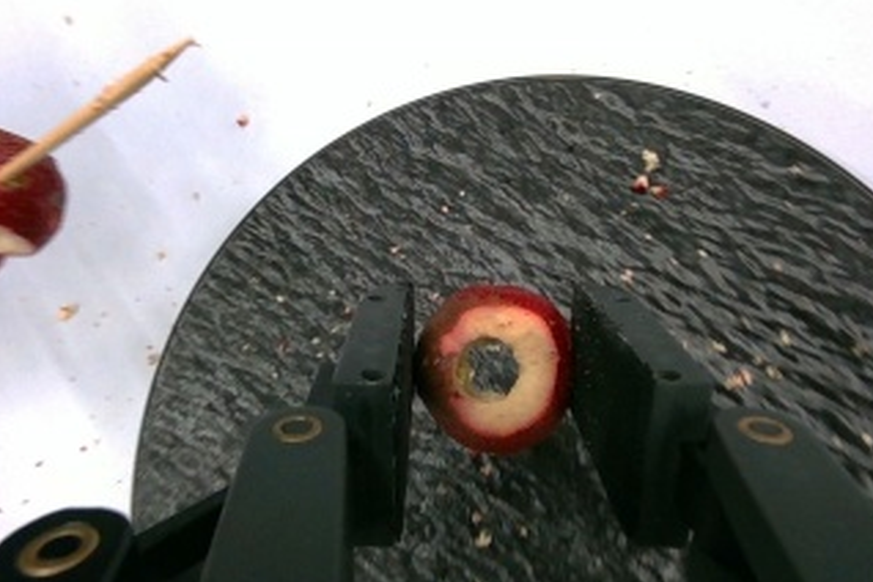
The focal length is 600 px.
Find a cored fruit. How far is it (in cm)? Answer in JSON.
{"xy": [495, 314], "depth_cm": 9.9}
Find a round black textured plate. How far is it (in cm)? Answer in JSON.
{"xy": [468, 190], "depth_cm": 17.2}
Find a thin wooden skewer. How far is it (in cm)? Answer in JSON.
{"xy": [20, 163], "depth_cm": 12.3}
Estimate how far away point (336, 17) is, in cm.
22.2
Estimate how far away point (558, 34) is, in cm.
19.9
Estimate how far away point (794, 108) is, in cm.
17.4
